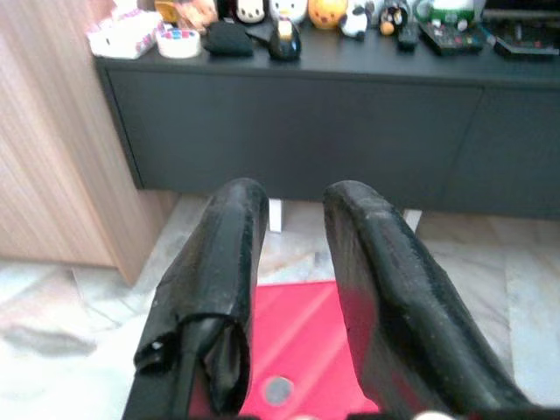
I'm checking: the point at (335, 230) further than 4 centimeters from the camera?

yes

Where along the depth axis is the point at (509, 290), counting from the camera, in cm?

about 98.7 centimeters

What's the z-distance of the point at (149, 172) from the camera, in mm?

about 912 millimeters

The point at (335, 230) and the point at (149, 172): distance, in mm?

about 900 millimeters

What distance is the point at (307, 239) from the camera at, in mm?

about 1128 millimeters

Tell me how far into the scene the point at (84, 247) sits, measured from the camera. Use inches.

about 34.8 inches

